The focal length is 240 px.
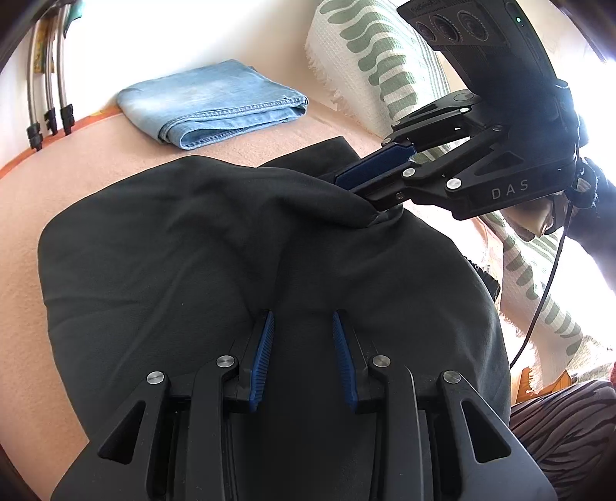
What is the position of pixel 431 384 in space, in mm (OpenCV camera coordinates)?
(44, 45, 66)

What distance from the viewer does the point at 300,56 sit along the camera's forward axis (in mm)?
444

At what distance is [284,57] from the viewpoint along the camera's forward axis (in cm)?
43.0

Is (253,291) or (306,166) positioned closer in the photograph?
(253,291)

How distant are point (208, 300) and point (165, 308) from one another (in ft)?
0.08

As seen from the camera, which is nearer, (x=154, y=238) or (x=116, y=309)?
(x=116, y=309)

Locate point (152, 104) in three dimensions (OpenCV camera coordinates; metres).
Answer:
(-0.206, -0.206, 0.223)

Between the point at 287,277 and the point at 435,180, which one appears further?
the point at 287,277

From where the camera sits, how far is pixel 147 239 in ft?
0.43

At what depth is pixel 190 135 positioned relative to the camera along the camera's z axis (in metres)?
0.20

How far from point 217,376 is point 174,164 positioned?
0.505 feet

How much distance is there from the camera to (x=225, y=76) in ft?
1.00

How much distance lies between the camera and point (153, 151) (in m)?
0.19

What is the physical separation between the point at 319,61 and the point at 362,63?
9.6 cm

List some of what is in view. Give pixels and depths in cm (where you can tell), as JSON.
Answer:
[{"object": "green-patterned white cloth", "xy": [370, 58], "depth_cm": 34.8}, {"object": "pink blanket", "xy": [23, 216]}]

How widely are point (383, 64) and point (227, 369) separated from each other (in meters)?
0.53

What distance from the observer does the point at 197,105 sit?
236mm

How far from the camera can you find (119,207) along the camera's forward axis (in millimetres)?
133
